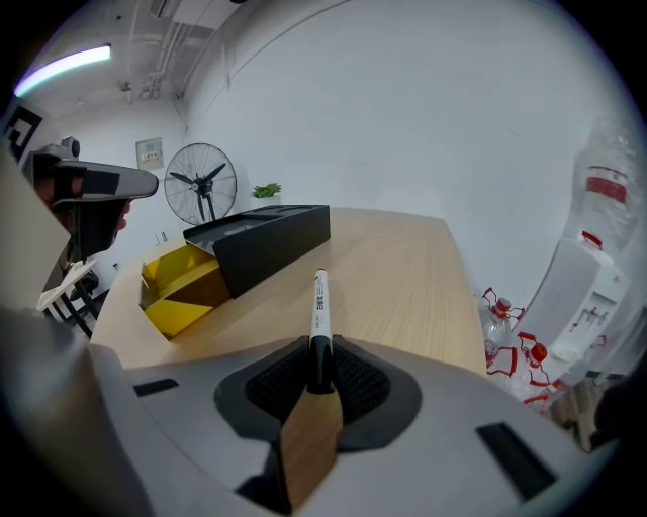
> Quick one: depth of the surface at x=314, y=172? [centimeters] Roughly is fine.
The surface at x=314, y=172 sits about 79 cm away.
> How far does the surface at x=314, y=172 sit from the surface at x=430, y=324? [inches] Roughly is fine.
Roughly 35 in in a straight line.
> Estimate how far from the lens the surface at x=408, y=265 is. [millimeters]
The depth is 235 mm.
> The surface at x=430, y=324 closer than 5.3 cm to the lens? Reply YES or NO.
NO
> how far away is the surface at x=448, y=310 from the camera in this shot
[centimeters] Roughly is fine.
Looks like 14 cm.
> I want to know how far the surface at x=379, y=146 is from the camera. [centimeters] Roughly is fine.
56 cm, roughly.
